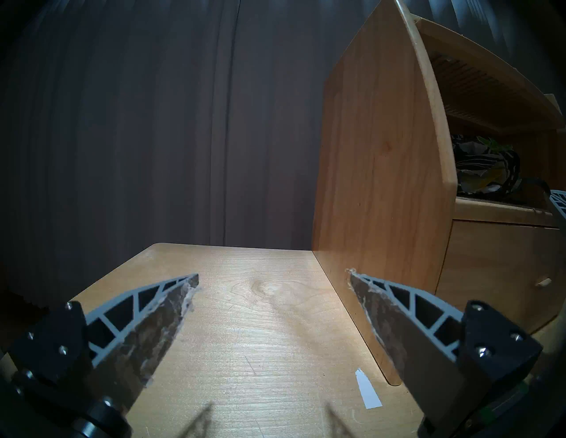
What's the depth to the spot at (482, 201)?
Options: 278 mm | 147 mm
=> 147 mm
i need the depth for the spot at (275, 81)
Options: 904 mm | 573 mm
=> 904 mm
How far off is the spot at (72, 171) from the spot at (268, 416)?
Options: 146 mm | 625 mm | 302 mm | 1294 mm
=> 1294 mm
